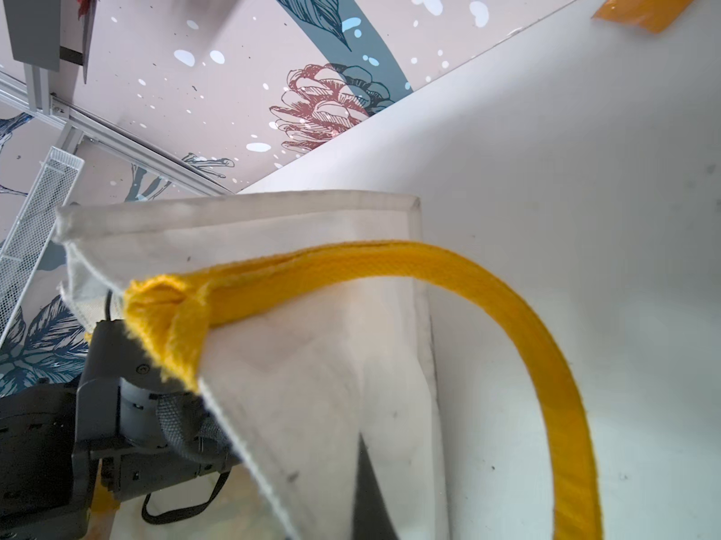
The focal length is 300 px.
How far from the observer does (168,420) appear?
0.159 m

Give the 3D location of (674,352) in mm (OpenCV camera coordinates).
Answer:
(188, 46, 198)

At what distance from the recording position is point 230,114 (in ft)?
1.968

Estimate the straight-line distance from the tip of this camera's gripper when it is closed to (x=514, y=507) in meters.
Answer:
0.202

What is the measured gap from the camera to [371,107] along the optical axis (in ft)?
1.717

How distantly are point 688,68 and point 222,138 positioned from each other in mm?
714

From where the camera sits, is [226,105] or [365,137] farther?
[226,105]

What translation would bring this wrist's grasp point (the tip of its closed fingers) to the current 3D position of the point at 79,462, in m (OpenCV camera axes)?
(-0.142, 0.046, 0.055)

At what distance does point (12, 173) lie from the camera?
589 millimetres

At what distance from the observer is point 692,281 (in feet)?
0.664

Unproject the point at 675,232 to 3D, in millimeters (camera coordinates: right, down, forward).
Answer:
(204, -23, 214)

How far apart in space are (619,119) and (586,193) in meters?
0.060

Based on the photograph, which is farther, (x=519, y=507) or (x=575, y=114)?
(x=575, y=114)

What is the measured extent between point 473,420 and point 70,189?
798 mm

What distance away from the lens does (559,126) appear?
0.931 feet

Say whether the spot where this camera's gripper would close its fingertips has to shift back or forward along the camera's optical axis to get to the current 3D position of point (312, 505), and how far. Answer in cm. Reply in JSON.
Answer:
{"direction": "back", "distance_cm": 3.5}

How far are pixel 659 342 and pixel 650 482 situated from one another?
76 mm

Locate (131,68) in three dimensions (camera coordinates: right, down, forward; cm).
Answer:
(-43.0, -35.2, 53.0)

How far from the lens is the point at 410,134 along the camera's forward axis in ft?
1.342

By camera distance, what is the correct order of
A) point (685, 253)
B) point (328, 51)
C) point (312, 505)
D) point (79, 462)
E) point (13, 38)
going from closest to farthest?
1. point (312, 505)
2. point (79, 462)
3. point (685, 253)
4. point (13, 38)
5. point (328, 51)

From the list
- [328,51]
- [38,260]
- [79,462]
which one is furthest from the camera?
[38,260]

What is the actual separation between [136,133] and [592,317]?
0.927m

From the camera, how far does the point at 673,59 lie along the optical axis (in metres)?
0.243

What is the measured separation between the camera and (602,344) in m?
0.221

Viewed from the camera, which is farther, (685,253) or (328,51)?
(328,51)

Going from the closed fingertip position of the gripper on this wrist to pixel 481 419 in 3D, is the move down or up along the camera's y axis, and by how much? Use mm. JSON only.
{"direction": "down", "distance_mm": 62}

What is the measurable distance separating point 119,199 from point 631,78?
0.938 metres
